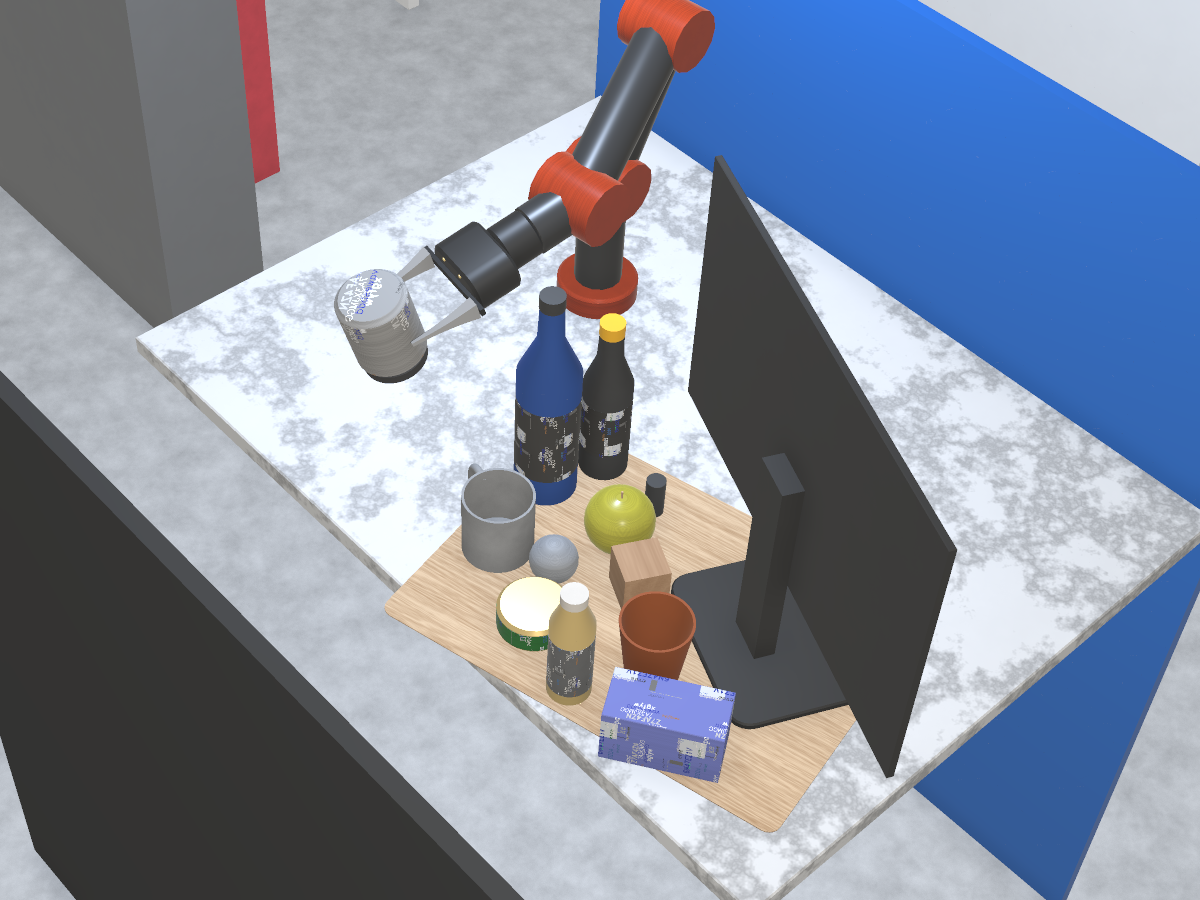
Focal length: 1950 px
Prompt: farther from camera: the mug at column 497, row 505 or the point at column 344, row 645?
Response: the point at column 344, row 645

Prompt: Find the distance between the point at column 1127, row 149 and the camera. (in feet) No need to be exact.
Response: 7 feet

Prompt: What distance is the point at column 373, row 579 from the camera at? (in feet) No need to be exact.
Response: 11 feet

Prompt: Give me the depth of the cup at column 656, row 631. (in feet) No need to be exact.
Response: 7 feet

